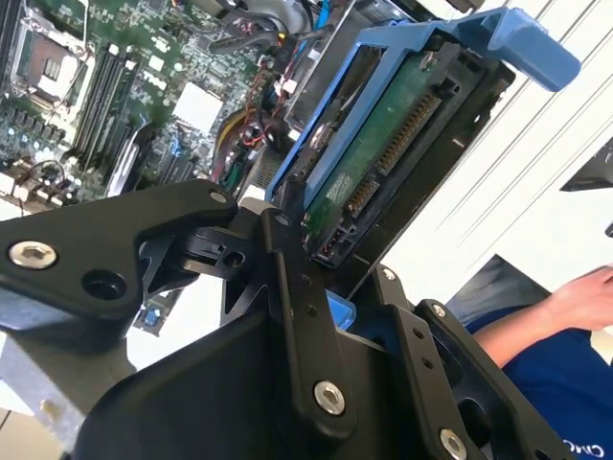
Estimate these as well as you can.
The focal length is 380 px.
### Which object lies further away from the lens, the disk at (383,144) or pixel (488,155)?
Pixel (488,155).

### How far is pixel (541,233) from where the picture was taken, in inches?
26.7 in.

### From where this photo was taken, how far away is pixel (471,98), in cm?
10.2 cm.

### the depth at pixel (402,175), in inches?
4.5 in.

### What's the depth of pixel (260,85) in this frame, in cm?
43.4 cm.

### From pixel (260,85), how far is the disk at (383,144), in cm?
35.5 cm.

